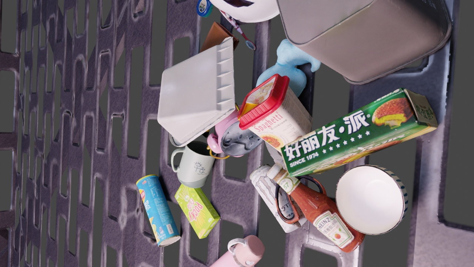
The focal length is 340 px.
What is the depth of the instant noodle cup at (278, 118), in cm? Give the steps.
Edges: (240, 128), (293, 91)
True span ≈ 13.0 cm
Span in the image = √((293 − 240)² + (128 − 91)²) = 65 px
Distance from the camera = focal length × true span ÷ span in the image = 340 × 13.0 ÷ 65 = 68.0 cm
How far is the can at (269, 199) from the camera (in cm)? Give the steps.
Edges: (256, 168), (297, 228)
True span ≈ 15.7 cm
Span in the image = √((297 − 256)² + (228 − 168)²) = 73 px
Distance from the camera = focal length × true span ÷ span in the image = 340 × 15.7 ÷ 73 = 73.1 cm
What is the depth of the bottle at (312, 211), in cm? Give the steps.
Edges: (273, 165), (357, 246)
True span ≈ 21.9 cm
Span in the image = √((357 − 273)² + (246 − 165)²) = 117 px
Distance from the camera = focal length × true span ÷ span in the image = 340 × 21.9 ÷ 117 = 63.6 cm
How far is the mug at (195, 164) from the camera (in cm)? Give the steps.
Edges: (193, 141), (193, 188)
True span ≈ 12.5 cm
Span in the image = 188 − 141 = 47 px
Distance from the camera = focal length × true span ÷ span in the image = 340 × 12.5 ÷ 47 = 90.4 cm
